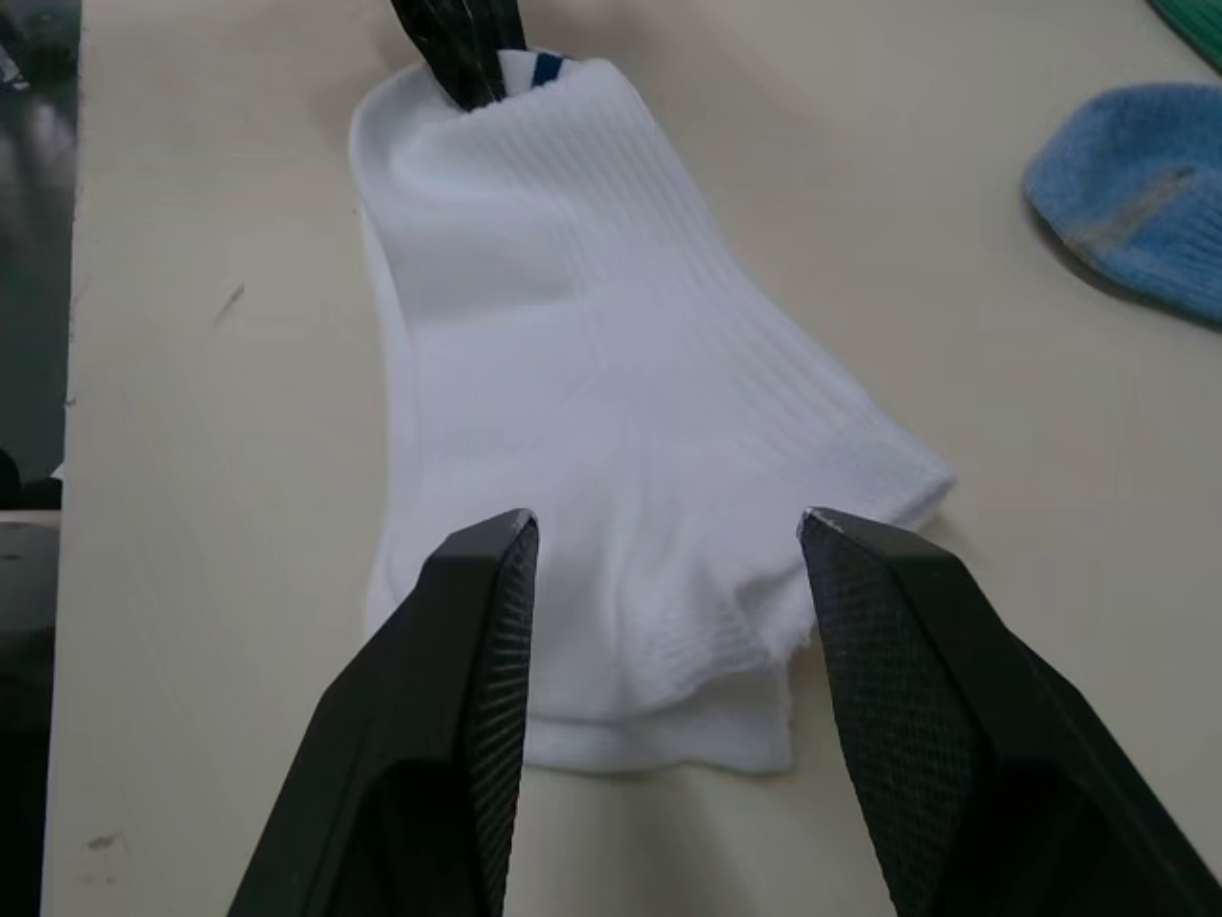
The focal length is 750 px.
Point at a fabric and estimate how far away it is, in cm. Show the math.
Location: (592, 371)
Opposite edges: (391, 419), (874, 403)
Span in the image = √((874 − 391)² + (419 − 403)²) = 483 px
Actual span ≈ 10.7 cm
Depth = focal length × actual span ÷ span in the image = 750 × 10.7 ÷ 483 = 16.6 cm
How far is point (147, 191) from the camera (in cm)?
23.5
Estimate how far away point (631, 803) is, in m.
0.13
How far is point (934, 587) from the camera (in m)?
0.07
